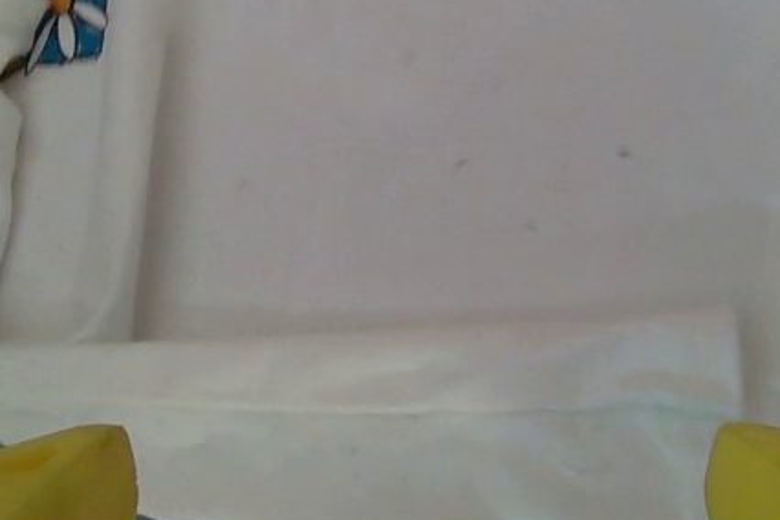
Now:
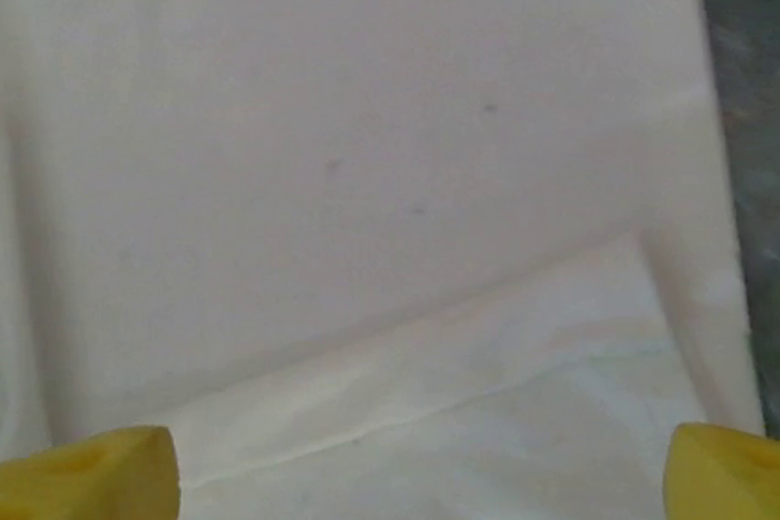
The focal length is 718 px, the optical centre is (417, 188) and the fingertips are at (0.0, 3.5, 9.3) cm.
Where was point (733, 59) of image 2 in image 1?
out of view
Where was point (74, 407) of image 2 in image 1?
[159, 311]
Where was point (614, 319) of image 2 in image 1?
[691, 378]
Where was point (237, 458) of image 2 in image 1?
[302, 398]
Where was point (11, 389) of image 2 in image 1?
[111, 276]
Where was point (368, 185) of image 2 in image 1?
[489, 191]
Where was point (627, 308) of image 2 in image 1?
[707, 371]
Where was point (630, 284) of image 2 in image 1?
[714, 351]
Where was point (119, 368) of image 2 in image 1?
[212, 286]
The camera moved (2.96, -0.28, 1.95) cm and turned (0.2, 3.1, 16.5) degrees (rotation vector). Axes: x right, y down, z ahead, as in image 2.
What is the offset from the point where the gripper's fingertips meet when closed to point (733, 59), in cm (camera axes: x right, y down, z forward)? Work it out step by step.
Same point in image 1: out of view, so can't triangulate
Depth by eye ≈ 21.3 cm
Right of the camera = (x - centre x) · depth / focal length = (733 - 417) · 21.3 / 718 = 9.4 cm
Down from the camera = (y - centre y) · depth / focal length = (59 - 188) · 21.3 / 718 = -3.8 cm
From the fingertips = (right, down, depth) - fingertips = (9.4, -3.8, 21.3) - (0.0, 3.5, 9.3) = (9.4, -7.3, 12.0) cm
Would the fingertips close on that exact spot? no
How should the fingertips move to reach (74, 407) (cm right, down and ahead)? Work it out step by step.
Same point in image 1: (159, 311)
Lens distortion: small
Without the rotation = (159, 311) rotated by (-0.2, -3.1, -16.5) degrees = (162, 391)
Shift in x = 162 - 74 = 88 px
Pixels from centre = 162 - 417 = -255 px
Depth = (focal length · move right - pixels from centre · move ahead) / shift = (718 · 2.96 - (-255) · 1.95) / 88 = (2125.28 - (-497.25)) / 88 = 2622.53 / 88 = 29.8 cm
Right of the camera ≈ -14.5 cm
Down from the camera ≈ 9.2 cm
From the fingertips = (right, down, depth) - fingertips = (-14.5, 9.2, 29.8) - (0.0, 3.5, 9.3) = (-14.5, 5.7, 20.5) cm
Would the fingertips close on that exact spot? no
